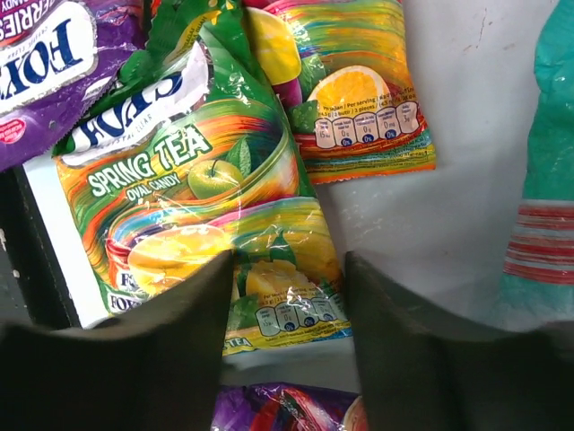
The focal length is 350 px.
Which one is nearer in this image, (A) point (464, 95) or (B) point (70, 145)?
(A) point (464, 95)

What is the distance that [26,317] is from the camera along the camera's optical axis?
0.717 ft

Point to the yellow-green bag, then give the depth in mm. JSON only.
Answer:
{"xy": [207, 197], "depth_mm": 135}

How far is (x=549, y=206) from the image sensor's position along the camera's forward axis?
101 millimetres

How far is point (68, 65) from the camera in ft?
0.520

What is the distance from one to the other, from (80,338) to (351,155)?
0.117 m

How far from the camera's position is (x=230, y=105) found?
126 millimetres

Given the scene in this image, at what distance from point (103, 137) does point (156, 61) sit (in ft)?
0.139

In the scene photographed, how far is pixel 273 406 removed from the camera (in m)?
0.141

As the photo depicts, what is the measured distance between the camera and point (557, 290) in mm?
101

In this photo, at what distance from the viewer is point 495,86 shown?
137 millimetres

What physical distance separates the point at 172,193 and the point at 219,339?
2.43 inches

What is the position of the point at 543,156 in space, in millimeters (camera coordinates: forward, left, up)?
(102, -74, 18)

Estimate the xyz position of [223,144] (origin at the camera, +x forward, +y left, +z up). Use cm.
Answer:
(12.9, 2.5, 2.7)

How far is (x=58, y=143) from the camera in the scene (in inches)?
6.48

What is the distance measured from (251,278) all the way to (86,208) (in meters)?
0.086

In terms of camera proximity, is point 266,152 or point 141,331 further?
point 266,152

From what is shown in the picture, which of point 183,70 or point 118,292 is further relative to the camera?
point 118,292
